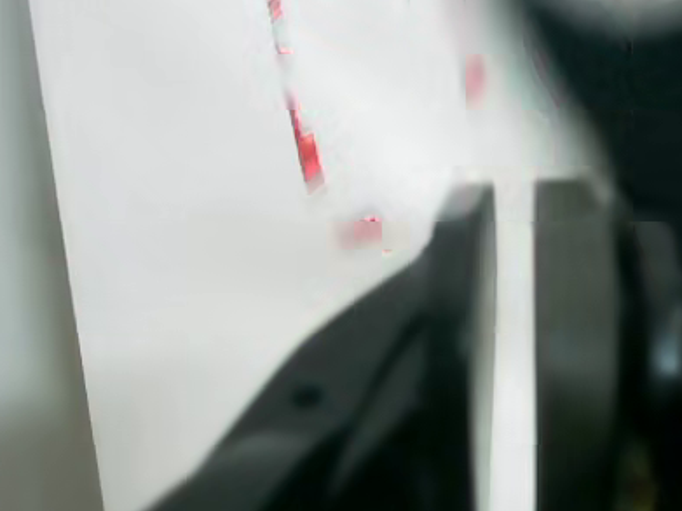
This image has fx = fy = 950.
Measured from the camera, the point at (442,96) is 33.5cm away.
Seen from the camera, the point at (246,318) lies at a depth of 38.6cm.
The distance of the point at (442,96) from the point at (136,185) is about 16.2cm.
